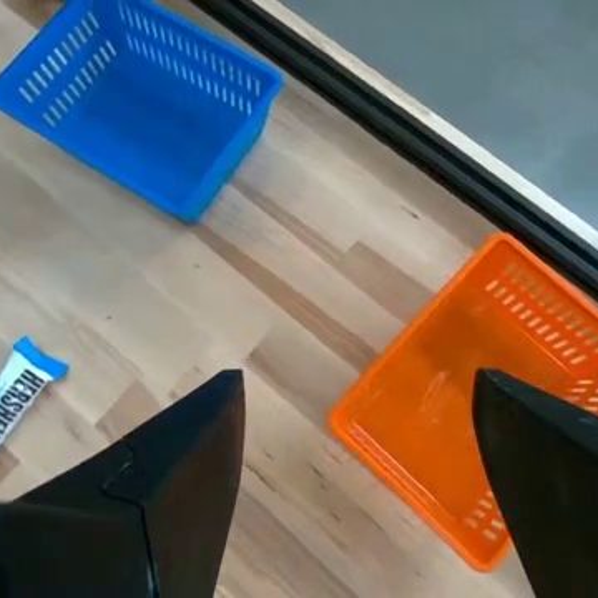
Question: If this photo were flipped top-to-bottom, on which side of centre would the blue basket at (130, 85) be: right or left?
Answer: left

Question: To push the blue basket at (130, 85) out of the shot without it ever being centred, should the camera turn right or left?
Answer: right

